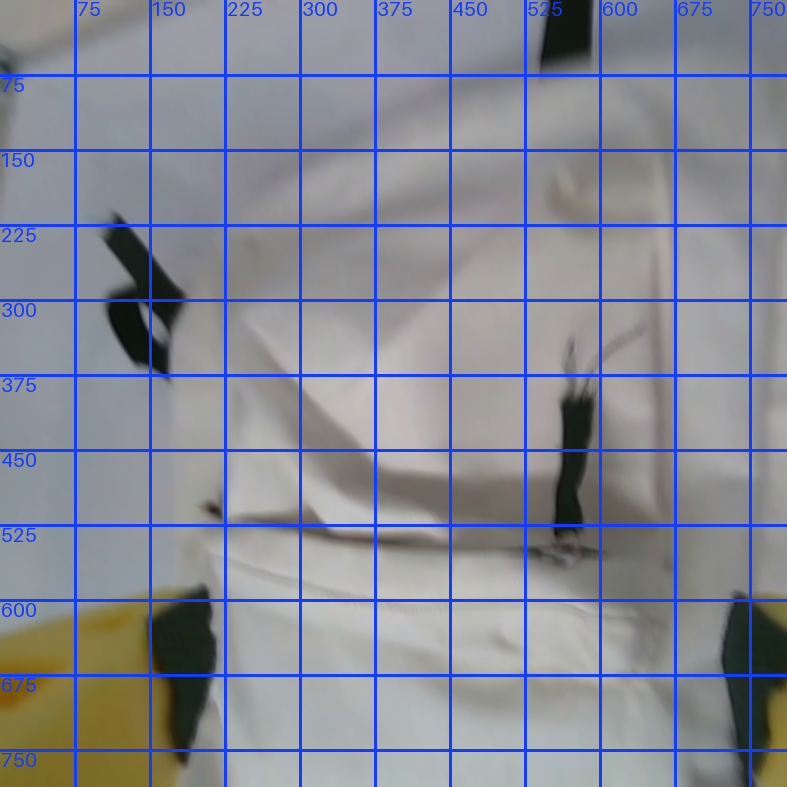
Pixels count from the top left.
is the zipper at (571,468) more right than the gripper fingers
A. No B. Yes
B. Yes
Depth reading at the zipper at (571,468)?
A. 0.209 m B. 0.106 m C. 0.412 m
A. 0.209 m
